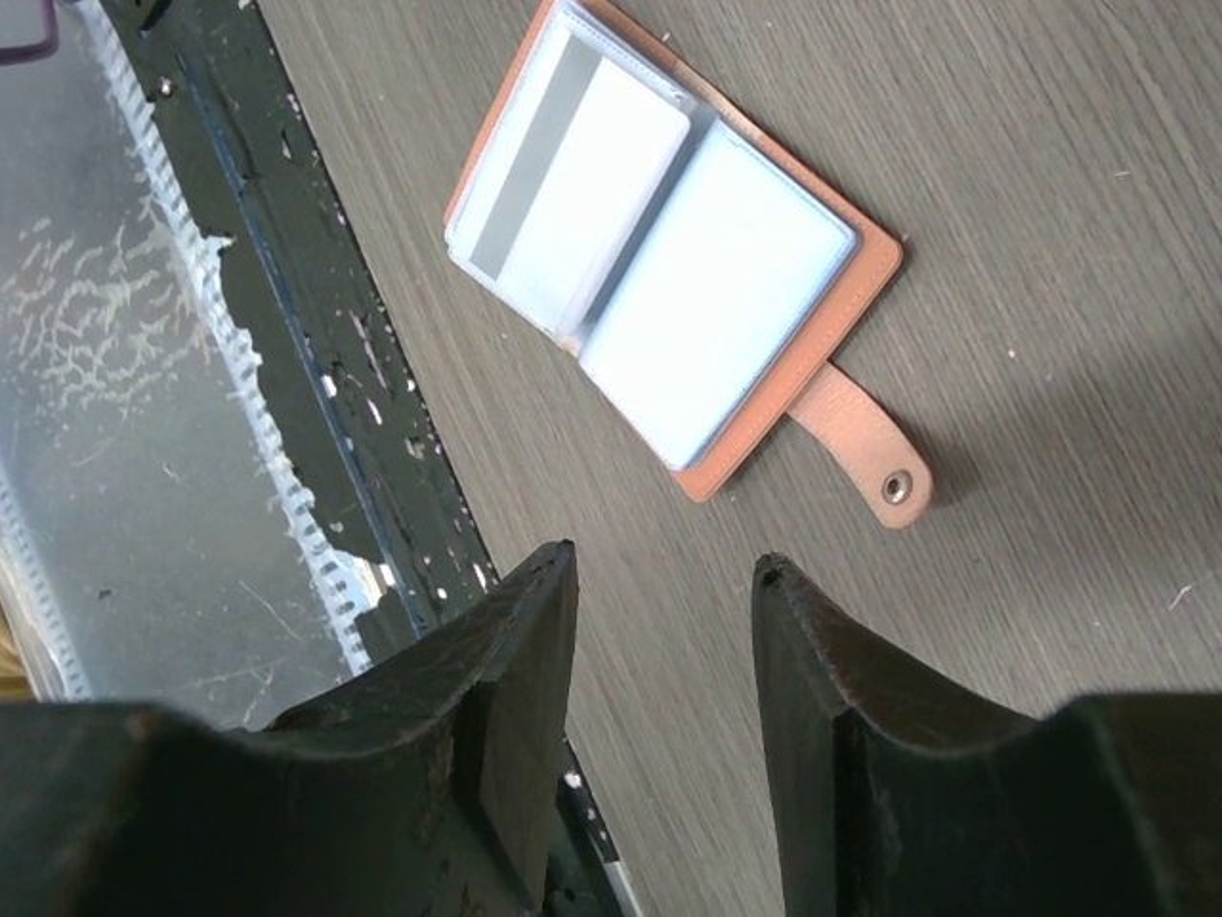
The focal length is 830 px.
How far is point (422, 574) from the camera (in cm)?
38.3
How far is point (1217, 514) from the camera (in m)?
0.21
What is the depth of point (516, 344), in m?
0.33
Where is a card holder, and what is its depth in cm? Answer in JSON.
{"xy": [802, 390], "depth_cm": 25.8}
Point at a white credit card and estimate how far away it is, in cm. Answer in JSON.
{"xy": [745, 247], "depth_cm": 25.1}
